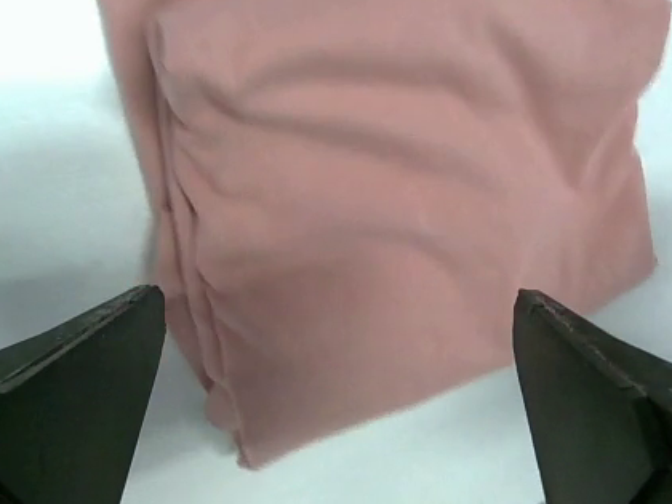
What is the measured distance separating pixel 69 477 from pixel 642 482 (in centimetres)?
8.8

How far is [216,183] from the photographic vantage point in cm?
22.3

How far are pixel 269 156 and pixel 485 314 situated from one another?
12.3 cm

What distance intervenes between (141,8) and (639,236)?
0.254 meters

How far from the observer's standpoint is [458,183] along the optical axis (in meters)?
0.257

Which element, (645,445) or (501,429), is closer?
(645,445)

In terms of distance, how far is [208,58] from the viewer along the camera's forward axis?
0.203 m

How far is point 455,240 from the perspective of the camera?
0.263 meters

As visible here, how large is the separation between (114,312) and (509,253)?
0.195m

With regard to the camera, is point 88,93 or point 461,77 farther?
point 461,77

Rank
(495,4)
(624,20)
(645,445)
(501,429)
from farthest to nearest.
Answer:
(501,429), (624,20), (495,4), (645,445)

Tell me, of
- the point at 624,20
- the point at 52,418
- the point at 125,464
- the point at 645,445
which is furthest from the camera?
the point at 624,20

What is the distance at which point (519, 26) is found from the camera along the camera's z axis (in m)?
0.248

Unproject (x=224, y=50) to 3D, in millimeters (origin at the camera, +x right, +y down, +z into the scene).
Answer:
(-36, -66, 205)

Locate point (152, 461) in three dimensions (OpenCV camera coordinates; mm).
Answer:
(-76, 87, 266)

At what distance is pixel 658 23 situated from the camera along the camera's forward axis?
0.928 ft

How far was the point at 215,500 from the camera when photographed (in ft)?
0.935

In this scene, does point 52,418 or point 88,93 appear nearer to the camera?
point 52,418

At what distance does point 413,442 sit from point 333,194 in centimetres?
15.7

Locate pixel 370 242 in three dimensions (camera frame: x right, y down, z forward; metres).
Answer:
(0.014, -0.004, 0.249)

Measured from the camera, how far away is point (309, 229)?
0.790ft

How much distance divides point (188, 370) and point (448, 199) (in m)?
0.128

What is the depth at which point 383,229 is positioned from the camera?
25.0 cm
